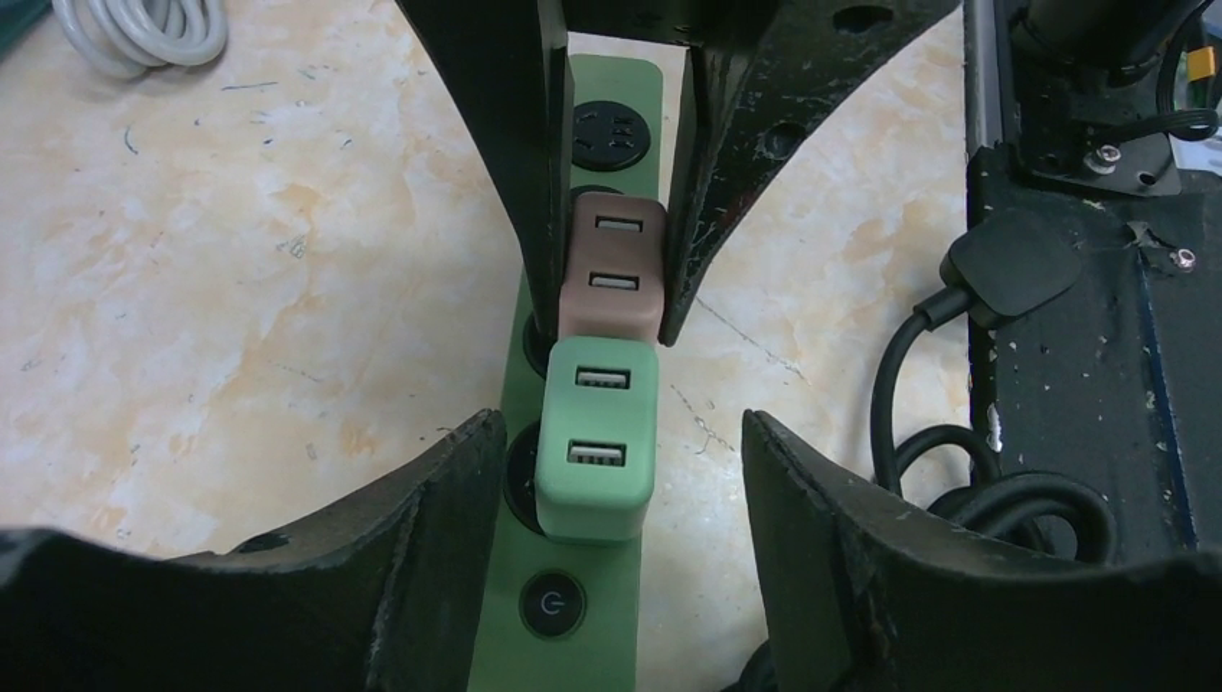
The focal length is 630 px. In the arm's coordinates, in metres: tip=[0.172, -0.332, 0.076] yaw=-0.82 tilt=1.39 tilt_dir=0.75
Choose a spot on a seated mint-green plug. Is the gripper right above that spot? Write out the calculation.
Seated mint-green plug: pixel (595, 433)
Where the gripper would land: (621, 426)
Error right in the picture: about -0.005 m
Error up in the picture: about -0.008 m
Picture right, in the arm's axes = (cos(yaw), sin(yaw)) = (cos(-0.82), sin(-0.82)) = (0.682, -0.731)
Picture up, in the arm's axes = (-sin(yaw), cos(yaw)) = (0.731, 0.682)
Move = error right * picture right + error up * picture up = -0.005 * (0.682, -0.731) + (-0.008) * (0.731, 0.682) = (-0.009, -0.002) m
Goal = tip + move = (0.172, -0.332) + (-0.009, -0.002) = (0.163, -0.334) m
Length of the move = sqrt((-0.009)^2 + (-0.002)^2) = 0.009 m
Lined up (within 0.02 m)? 0.009 < 0.02, so yes
